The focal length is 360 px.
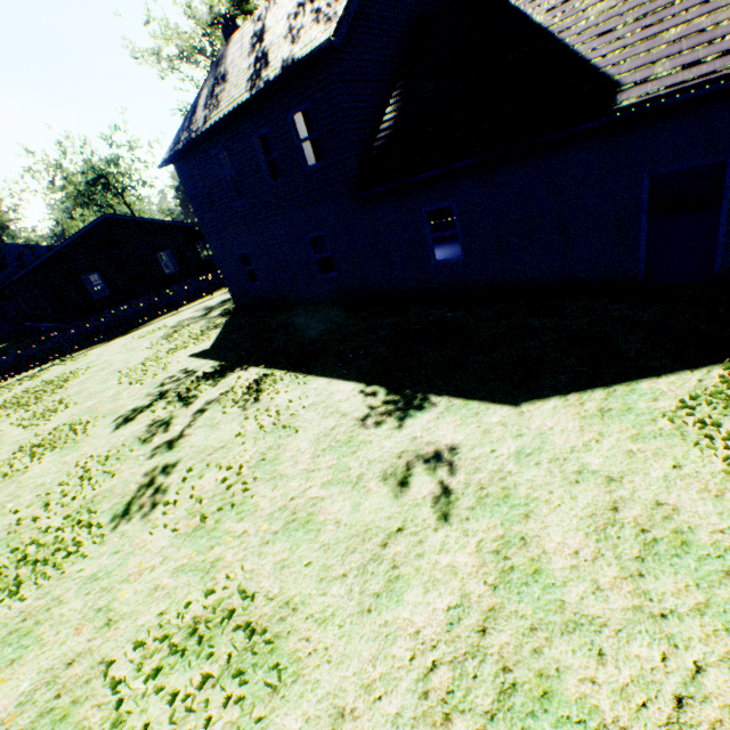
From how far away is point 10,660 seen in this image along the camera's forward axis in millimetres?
3914

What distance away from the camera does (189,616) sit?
12.5 ft

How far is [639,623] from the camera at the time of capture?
8.96 ft

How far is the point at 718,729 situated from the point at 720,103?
8.38 metres

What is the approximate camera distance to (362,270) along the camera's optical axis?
1252cm

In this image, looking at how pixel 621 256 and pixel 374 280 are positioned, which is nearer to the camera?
pixel 621 256

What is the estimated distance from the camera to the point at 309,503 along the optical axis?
15.7 feet

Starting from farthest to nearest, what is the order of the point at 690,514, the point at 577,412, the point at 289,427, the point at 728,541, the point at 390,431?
the point at 289,427, the point at 390,431, the point at 577,412, the point at 690,514, the point at 728,541

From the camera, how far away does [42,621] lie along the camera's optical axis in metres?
4.27

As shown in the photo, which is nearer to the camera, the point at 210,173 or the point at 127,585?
the point at 127,585

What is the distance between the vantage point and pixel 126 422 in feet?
29.5

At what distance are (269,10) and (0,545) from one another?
62.9 ft

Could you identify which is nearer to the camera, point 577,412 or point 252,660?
point 252,660

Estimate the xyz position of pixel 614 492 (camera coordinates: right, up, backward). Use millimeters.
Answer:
(2555, -1304, -3742)

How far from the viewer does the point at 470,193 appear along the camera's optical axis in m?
9.09

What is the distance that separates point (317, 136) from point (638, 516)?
11.9 metres

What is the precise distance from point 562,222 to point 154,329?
19509mm

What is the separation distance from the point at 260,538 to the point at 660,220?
48.4 ft

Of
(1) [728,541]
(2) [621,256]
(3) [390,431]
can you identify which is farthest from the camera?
(2) [621,256]

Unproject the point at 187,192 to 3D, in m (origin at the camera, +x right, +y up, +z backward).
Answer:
(-8.09, 7.89, -16.66)

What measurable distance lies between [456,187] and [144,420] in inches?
379

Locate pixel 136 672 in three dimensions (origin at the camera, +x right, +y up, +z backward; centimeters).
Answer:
(-215, -290, -344)

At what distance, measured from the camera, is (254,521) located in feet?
15.6
